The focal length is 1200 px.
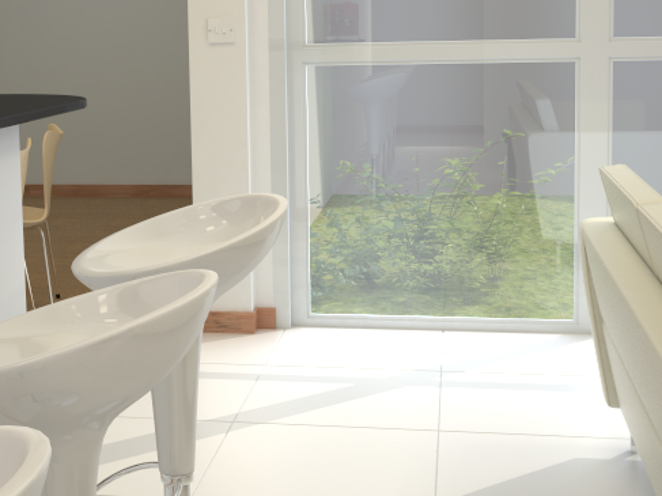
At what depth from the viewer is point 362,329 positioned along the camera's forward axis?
17.9 feet

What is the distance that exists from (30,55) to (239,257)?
7.78 metres

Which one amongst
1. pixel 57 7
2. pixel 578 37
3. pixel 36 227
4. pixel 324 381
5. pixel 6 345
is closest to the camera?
pixel 6 345

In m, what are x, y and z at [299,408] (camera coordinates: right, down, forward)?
(-0.12, 0.57, 4.37)

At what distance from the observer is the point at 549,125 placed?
5.25 meters

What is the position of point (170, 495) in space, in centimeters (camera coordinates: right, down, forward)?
(-33, 51, 250)

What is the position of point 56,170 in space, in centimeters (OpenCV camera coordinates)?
(-225, -63, 971)

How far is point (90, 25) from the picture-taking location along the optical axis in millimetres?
9453

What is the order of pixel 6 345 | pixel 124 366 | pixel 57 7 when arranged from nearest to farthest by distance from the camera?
pixel 124 366
pixel 6 345
pixel 57 7

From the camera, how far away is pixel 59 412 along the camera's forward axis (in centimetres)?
156

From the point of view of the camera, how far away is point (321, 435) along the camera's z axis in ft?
13.4

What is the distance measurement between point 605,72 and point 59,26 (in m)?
5.55

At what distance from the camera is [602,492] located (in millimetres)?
3634

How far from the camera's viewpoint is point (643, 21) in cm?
513

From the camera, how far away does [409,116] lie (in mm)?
5305

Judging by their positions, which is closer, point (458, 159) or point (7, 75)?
point (458, 159)

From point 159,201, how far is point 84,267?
23.3ft

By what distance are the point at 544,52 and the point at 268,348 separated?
172 cm

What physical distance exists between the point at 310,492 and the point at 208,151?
6.79ft

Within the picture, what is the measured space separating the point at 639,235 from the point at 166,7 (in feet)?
22.4

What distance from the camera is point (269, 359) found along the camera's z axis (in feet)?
16.4

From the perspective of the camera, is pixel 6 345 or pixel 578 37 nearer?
pixel 6 345
